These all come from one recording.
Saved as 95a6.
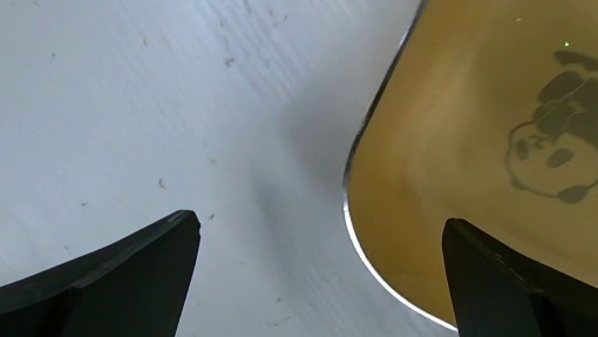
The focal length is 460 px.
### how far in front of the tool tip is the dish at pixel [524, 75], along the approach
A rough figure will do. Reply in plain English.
Along where the gripper points, the separation between its tips and the dish at pixel [524, 75] is 34 millimeters.

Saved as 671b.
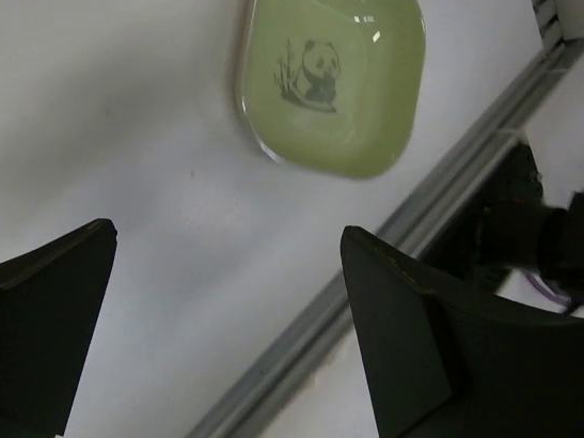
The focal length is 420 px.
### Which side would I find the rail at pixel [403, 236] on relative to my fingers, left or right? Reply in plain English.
For alignment with the rail at pixel [403, 236], the direction of travel is right.

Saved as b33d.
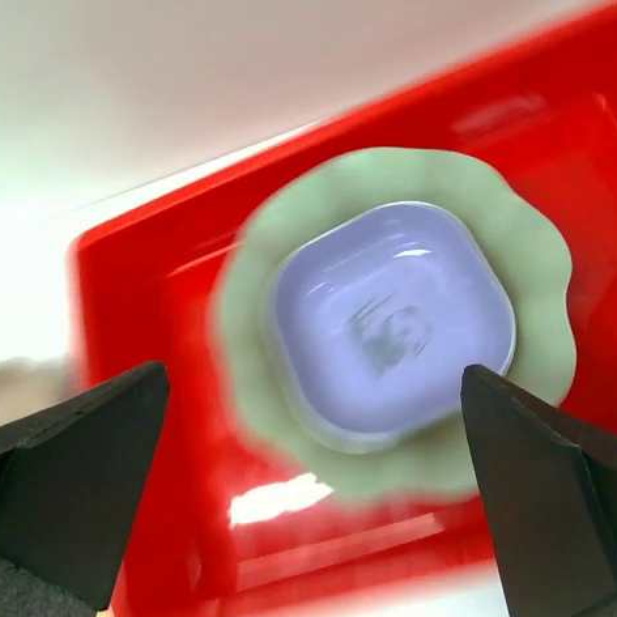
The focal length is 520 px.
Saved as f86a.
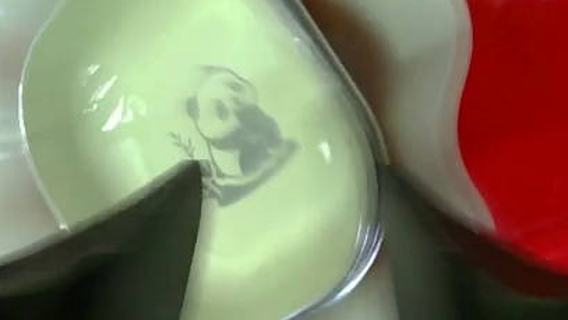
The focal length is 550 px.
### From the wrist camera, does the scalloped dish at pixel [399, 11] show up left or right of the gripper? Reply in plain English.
With respect to the fingers, the scalloped dish at pixel [399, 11] is located on the right.

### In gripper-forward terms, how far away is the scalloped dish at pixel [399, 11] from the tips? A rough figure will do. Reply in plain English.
Looking down the gripper's axis, the fingertips are behind the scalloped dish at pixel [399, 11] by 34 millimeters.

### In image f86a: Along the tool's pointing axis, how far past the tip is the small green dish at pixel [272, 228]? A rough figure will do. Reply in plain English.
Only counting the approach direction, the small green dish at pixel [272, 228] is forward of the fingertip plane by 9 millimeters.

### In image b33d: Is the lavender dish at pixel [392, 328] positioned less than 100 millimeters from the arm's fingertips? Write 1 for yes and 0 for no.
0

